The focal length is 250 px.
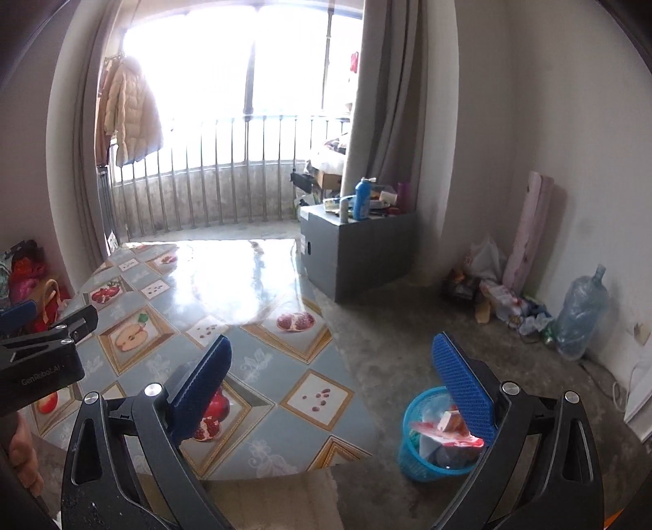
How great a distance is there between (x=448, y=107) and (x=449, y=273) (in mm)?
962

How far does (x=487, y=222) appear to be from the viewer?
136.3 cm

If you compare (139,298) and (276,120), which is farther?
(276,120)

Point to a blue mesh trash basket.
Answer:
[424,453]

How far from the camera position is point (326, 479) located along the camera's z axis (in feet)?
0.59

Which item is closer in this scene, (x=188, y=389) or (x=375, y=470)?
(x=188, y=389)

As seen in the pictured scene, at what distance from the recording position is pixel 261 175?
219.5cm

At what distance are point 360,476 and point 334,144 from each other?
1852 mm

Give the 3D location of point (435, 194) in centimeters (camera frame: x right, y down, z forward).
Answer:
(56.8, -41.8, 128.9)

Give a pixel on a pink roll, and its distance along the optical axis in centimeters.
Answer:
(529, 228), 105.9 centimeters

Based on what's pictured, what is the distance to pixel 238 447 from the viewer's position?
0.651 feet

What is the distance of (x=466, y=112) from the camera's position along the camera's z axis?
3.242ft

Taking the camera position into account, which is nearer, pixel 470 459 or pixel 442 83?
pixel 470 459

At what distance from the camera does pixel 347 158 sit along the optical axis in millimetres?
1357

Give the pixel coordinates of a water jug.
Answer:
[578, 314]

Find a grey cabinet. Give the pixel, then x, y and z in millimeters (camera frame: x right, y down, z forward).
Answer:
(362,248), at (133, -94, 1186)

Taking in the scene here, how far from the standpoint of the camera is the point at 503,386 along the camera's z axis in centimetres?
6.3

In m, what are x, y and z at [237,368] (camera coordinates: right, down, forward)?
(-0.128, 0.133, 0.297)

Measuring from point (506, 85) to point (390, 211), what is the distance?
1.17 m

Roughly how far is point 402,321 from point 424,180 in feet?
2.74

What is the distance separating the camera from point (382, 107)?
1231 millimetres
